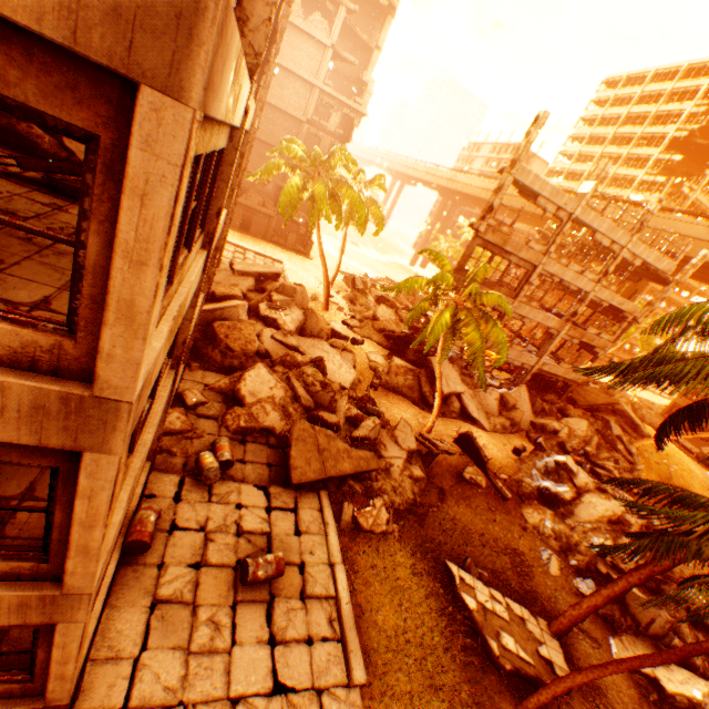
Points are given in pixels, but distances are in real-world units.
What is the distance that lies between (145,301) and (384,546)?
11.0m

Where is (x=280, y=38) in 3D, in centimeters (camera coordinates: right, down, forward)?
(-355, -1522, 1706)

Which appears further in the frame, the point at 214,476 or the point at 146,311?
the point at 214,476

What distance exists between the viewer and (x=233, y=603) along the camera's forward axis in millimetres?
7910

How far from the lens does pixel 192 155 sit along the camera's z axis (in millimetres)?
2457

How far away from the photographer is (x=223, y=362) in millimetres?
14758

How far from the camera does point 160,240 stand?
8.21 ft

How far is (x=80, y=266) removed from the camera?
2639mm

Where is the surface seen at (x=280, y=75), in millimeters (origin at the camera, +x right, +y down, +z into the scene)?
(-6702, -25346, 32250)

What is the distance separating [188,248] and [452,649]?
11.7 metres

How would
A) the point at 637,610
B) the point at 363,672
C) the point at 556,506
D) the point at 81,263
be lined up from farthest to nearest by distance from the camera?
the point at 556,506
the point at 637,610
the point at 363,672
the point at 81,263

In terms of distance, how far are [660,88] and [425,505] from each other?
73189 millimetres

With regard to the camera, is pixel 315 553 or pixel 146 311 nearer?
pixel 146 311

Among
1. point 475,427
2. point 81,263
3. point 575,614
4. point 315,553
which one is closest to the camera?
point 81,263

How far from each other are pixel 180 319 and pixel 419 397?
1734 centimetres

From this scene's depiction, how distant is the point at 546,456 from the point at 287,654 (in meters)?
17.6

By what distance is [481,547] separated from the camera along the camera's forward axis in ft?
45.0

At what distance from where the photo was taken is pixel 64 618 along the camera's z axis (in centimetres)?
442

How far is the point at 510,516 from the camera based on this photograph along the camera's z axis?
52.3 feet

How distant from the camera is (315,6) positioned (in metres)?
33.6

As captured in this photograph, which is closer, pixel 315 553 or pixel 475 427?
pixel 315 553

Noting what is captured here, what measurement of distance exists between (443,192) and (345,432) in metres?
74.3

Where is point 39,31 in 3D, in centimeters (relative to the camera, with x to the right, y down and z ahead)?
(-166, -170, 187)
